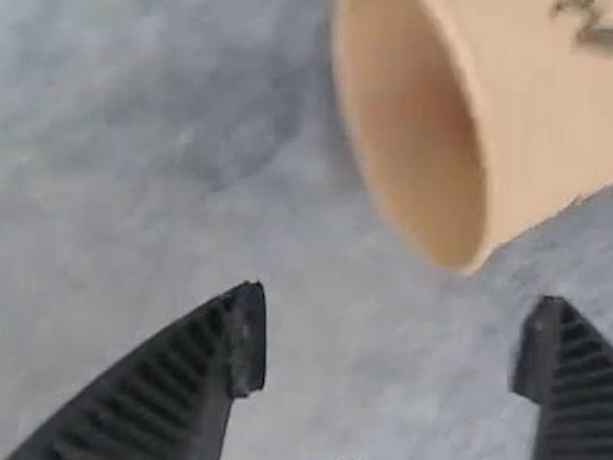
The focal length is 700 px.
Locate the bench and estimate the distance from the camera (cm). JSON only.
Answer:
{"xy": [43, 52], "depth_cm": 18.4}

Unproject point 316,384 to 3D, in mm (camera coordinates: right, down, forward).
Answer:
(3, 50, 234)

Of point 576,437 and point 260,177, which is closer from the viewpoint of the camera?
point 576,437

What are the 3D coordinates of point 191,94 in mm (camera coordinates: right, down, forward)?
(-32, -38, 195)

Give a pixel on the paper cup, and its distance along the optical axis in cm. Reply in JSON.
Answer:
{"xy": [557, 83], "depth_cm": 13.4}

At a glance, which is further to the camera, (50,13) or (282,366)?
(282,366)

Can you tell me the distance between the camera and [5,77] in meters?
0.184

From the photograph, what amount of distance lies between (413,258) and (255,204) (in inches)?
2.17

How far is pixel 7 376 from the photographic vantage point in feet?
0.693

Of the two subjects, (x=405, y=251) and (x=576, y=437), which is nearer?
(x=576, y=437)

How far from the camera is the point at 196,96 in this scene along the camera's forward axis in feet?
0.640

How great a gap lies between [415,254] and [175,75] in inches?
3.67

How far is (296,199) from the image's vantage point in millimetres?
212

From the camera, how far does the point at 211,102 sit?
196 millimetres

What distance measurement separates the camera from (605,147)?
144mm

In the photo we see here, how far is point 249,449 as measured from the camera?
237 millimetres

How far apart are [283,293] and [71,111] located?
3.24 inches

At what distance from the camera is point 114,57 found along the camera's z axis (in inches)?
7.39

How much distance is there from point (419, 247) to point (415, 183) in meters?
0.022
